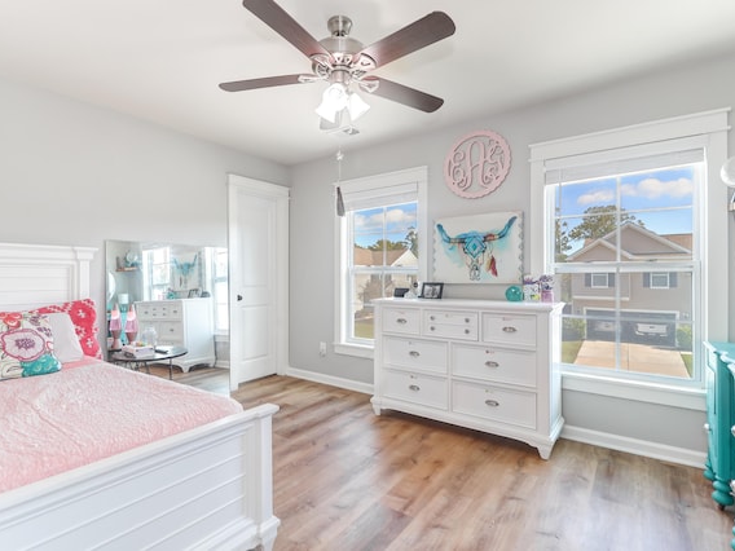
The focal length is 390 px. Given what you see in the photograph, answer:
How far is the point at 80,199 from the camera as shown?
2830 millimetres

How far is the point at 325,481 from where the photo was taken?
2.21 meters

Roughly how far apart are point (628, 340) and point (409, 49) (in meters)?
2.40

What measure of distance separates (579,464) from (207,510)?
2162 millimetres

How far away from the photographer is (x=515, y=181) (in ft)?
10.0

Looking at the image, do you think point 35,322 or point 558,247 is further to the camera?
point 558,247

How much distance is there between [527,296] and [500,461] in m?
1.16

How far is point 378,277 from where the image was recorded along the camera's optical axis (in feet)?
12.9

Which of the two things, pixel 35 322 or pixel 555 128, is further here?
pixel 555 128

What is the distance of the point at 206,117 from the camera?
3107 mm

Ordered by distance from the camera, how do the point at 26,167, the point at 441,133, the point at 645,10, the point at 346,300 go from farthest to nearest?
1. the point at 346,300
2. the point at 441,133
3. the point at 26,167
4. the point at 645,10

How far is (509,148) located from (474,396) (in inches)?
75.2

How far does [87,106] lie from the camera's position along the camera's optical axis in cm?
285

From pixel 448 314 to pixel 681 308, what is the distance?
1.48 meters

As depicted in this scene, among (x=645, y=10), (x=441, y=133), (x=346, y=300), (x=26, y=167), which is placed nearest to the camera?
(x=645, y=10)

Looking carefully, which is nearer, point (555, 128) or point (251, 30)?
point (251, 30)

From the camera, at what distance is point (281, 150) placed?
3938 millimetres

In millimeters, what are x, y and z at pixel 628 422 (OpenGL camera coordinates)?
(1728, -975, -2614)

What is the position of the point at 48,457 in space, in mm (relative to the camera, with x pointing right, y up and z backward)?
(-940, -536, -1125)

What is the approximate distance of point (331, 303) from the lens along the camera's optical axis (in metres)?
4.13

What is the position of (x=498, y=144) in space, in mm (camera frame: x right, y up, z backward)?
(1039, 1041, -3102)

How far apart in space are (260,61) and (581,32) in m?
1.78

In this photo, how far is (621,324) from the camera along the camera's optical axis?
275 centimetres
